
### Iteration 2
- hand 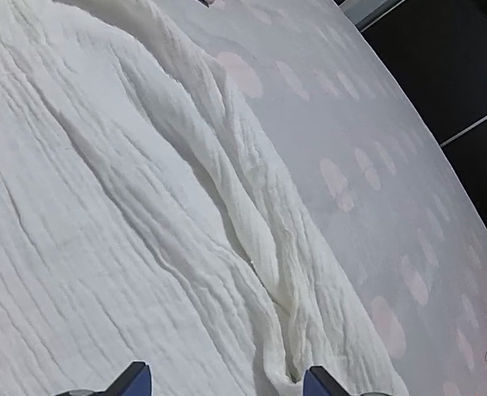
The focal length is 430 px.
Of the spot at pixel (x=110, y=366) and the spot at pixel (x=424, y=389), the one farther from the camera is the spot at pixel (x=424, y=389).

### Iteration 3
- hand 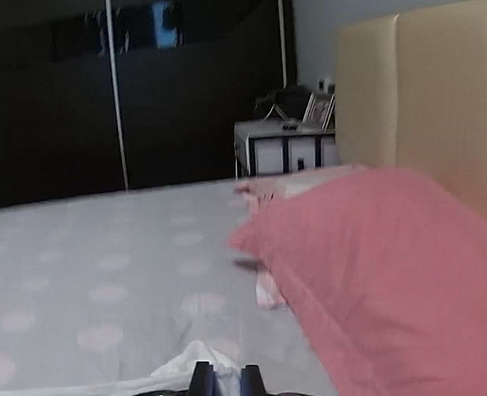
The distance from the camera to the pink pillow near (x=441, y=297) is 15 inches.
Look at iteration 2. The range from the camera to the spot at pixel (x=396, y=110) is 41 inches.

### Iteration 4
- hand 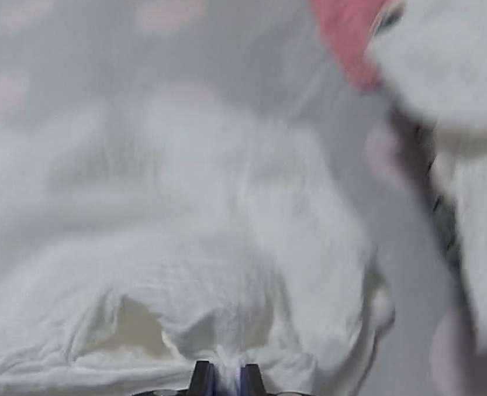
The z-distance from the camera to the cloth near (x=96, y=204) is 9 inches.
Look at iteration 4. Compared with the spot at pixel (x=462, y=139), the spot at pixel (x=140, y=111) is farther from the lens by 4 inches.
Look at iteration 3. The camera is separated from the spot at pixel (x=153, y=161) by 91 inches.

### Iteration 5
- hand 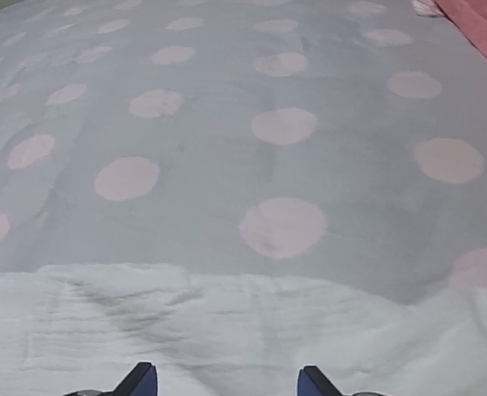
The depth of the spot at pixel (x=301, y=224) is 14 inches.
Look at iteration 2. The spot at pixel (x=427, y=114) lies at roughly 89 inches from the camera.

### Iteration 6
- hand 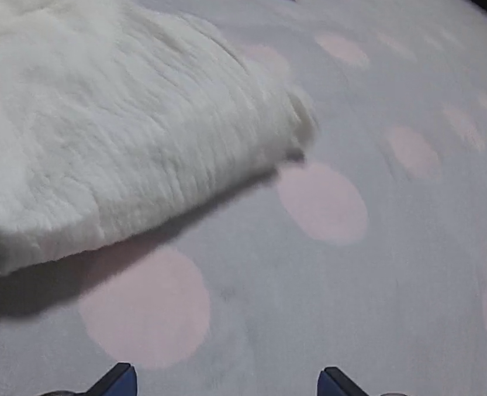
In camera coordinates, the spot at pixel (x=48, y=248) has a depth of 7 inches.

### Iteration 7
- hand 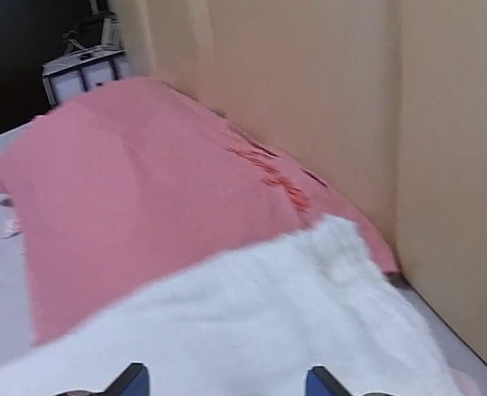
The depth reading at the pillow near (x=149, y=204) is 17 inches.
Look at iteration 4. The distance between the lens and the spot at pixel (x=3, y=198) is 9 inches.
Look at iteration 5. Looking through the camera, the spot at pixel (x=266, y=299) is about 11 inches away.
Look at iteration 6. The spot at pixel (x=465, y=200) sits 14 inches from the camera.
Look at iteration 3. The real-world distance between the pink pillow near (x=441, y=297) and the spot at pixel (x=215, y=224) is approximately 25 inches.
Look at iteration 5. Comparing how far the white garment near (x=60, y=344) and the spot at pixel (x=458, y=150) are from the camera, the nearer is the white garment near (x=60, y=344).
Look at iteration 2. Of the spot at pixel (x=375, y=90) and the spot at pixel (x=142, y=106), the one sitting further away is the spot at pixel (x=375, y=90).
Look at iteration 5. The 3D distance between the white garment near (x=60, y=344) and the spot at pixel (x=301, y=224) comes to 8 inches.
